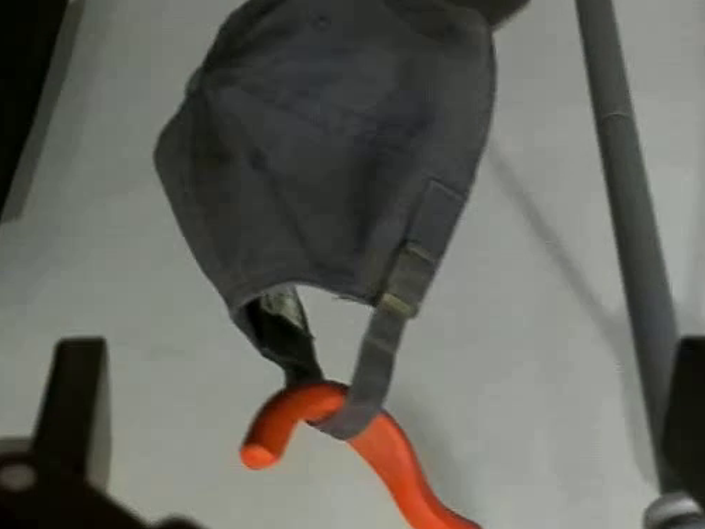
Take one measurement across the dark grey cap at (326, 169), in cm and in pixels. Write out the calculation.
Physical span ≈ 12.7 cm
Edge pixels: (179, 109), (456, 222)
Apparent span = sqrt((456 - 179)^2 + (222 - 109)^2) = 299 px
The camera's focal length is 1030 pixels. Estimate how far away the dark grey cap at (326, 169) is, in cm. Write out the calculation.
Distance from the camera = focal length * physical span / apparent span = 1030 * 12.7 / 299 = 43.7 cm
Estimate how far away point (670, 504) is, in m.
0.576
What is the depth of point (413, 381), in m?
0.890
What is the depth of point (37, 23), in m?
1.260
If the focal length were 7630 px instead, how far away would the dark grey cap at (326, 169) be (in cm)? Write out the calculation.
Distance from the camera = focal length * physical span / apparent span = 7630 * 12.7 / 299 = 324.1 cm
